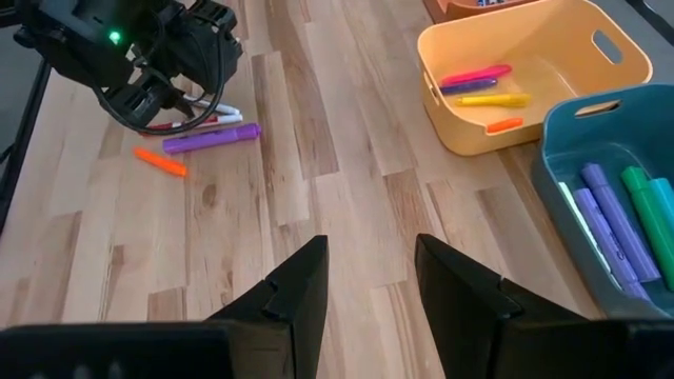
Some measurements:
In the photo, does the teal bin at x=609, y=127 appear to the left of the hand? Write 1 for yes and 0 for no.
0

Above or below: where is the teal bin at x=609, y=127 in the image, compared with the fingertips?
Above

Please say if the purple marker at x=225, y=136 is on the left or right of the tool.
Left

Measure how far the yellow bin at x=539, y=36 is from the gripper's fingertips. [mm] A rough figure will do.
Approximately 433 millimetres

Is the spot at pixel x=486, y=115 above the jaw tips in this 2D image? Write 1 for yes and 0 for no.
1

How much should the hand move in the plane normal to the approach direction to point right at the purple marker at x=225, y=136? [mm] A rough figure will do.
154 millimetres left, 31 millimetres down

